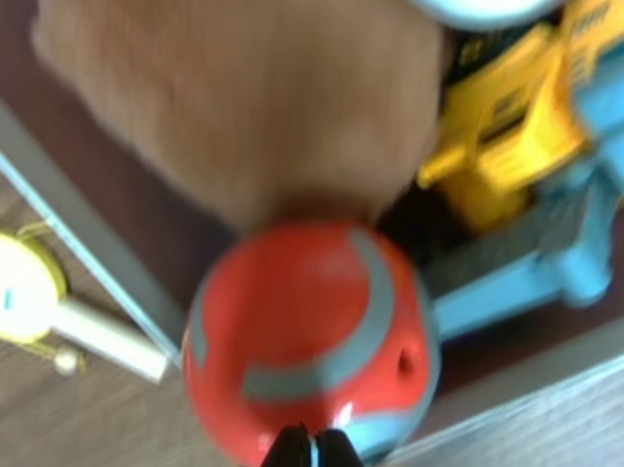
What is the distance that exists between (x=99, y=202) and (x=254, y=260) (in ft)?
0.155

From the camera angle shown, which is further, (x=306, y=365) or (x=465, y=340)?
(x=465, y=340)

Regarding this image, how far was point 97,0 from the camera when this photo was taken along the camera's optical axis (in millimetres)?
118

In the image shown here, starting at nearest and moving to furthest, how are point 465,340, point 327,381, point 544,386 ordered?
point 327,381 → point 544,386 → point 465,340

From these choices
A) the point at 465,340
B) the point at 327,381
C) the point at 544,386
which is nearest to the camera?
the point at 327,381

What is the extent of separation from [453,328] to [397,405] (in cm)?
3.5

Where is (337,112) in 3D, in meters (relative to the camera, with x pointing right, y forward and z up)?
(0.006, 0.122, 0.026)

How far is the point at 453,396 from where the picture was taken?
0.474ft

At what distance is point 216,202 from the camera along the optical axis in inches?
5.05

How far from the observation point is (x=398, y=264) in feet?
0.413

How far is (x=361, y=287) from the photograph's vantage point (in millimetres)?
117

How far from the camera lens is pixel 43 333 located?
248 millimetres

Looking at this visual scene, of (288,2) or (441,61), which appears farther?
(441,61)

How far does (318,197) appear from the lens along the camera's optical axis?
0.130 meters

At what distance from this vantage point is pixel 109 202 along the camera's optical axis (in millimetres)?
143

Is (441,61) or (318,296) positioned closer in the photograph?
(318,296)

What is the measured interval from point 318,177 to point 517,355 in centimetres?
7.0

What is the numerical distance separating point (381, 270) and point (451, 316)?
0.032m

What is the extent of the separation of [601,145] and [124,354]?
20.0 centimetres

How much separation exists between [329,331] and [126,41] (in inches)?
2.93

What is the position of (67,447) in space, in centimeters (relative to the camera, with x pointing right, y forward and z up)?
(-13.1, 29.1, -11.5)

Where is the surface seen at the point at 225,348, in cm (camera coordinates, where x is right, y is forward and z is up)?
(-1.8, 11.6, -2.4)

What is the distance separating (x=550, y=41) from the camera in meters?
0.142
